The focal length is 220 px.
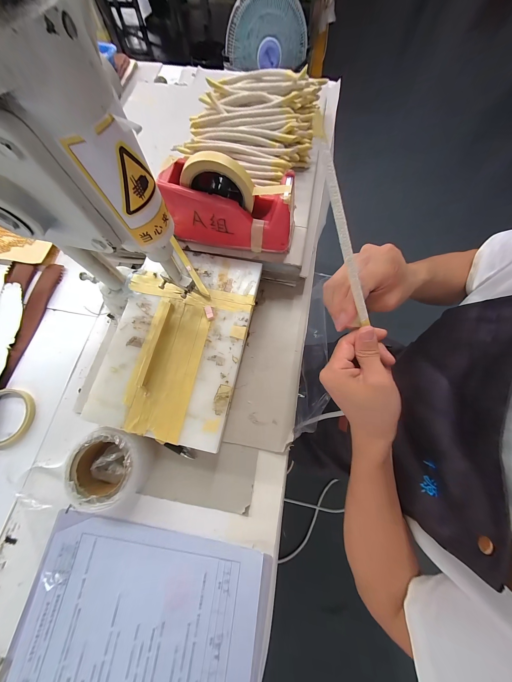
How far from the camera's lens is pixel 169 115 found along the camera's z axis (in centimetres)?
48.0

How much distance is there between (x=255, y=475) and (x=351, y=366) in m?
0.231

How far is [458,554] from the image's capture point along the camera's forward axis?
0.621 feet

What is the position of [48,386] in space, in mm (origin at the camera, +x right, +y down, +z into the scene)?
(-354, 77, 376)

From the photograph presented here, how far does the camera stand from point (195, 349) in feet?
1.088

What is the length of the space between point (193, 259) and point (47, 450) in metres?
0.385

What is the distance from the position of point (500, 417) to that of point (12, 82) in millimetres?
366

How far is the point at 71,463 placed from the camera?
0.986 ft

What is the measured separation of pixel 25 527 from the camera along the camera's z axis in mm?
317

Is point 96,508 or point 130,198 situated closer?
point 130,198

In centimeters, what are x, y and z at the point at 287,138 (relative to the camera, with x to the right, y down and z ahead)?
(5.4, -35.3, 38.3)

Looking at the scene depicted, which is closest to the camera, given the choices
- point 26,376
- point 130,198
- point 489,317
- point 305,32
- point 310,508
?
point 130,198

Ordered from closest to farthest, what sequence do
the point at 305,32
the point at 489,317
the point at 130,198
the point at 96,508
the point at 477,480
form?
the point at 130,198
the point at 477,480
the point at 489,317
the point at 96,508
the point at 305,32

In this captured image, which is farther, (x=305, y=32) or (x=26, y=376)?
(x=305, y=32)

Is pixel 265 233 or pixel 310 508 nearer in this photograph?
pixel 265 233

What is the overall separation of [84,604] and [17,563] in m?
0.111

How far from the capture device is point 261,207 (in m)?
0.352

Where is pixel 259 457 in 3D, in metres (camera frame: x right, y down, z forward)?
(0.006, 0.182, 0.344)

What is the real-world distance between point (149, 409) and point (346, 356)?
267mm

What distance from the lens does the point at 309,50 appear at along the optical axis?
3.752 feet

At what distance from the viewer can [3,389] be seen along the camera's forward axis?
365 mm

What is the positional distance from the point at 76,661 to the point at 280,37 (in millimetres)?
2046

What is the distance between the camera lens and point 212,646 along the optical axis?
278 mm
